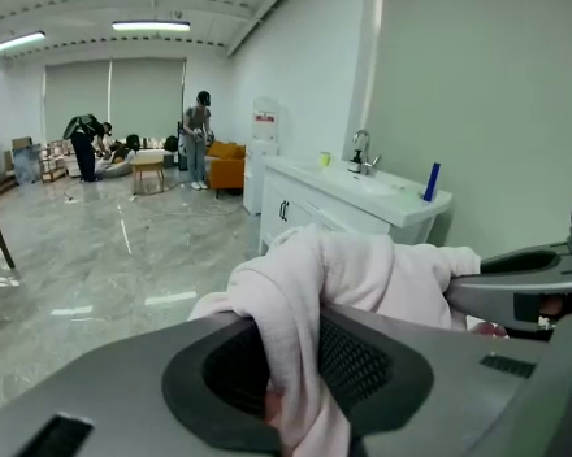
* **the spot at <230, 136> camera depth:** 4.1 meters.
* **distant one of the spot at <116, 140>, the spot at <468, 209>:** The spot at <116, 140>.
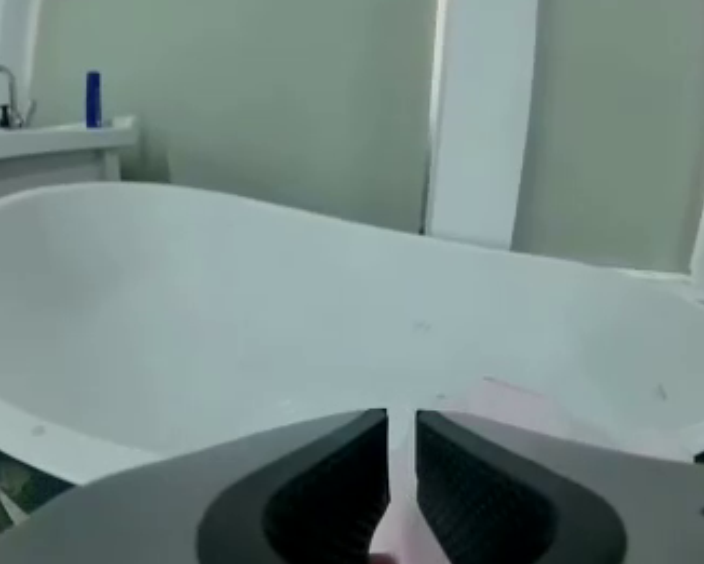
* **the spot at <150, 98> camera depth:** 0.9 meters.
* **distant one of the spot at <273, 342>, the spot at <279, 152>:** The spot at <279, 152>.
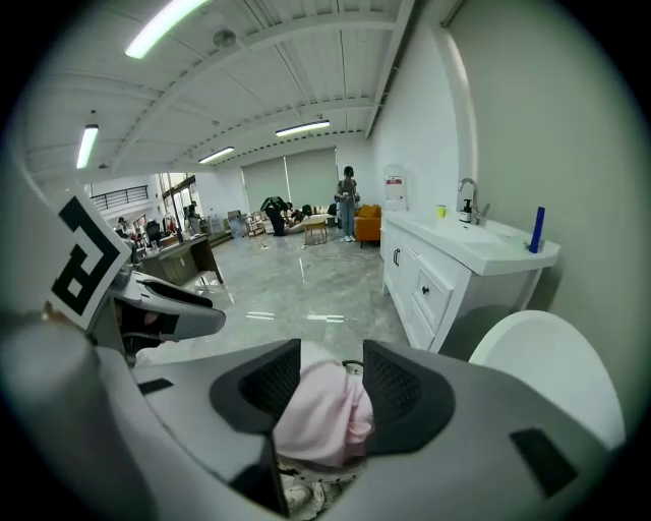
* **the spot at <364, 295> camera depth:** 1.5 meters.
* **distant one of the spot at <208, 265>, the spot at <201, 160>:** The spot at <201, 160>.
